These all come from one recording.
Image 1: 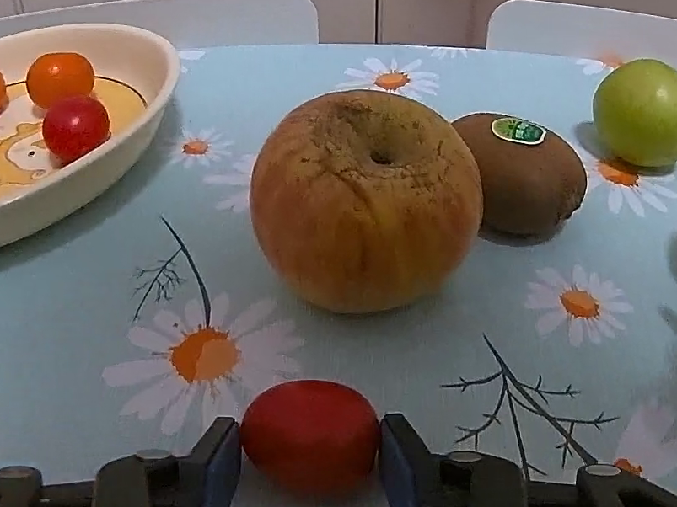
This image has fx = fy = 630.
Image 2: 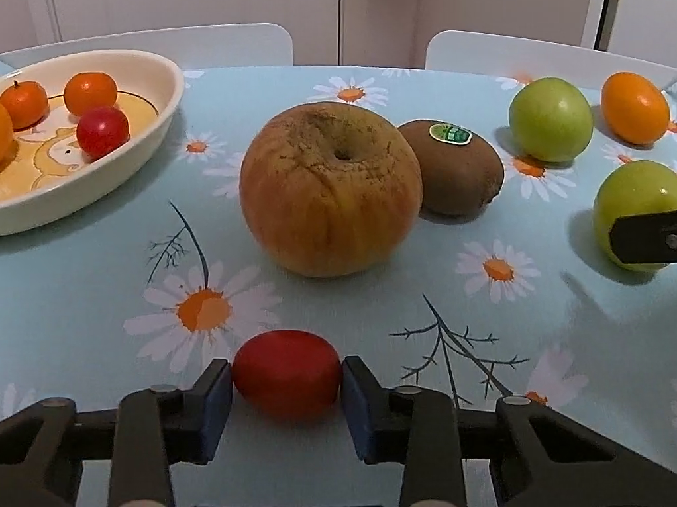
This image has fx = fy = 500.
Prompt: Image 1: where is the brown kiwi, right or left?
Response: right

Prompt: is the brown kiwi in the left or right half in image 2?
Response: right

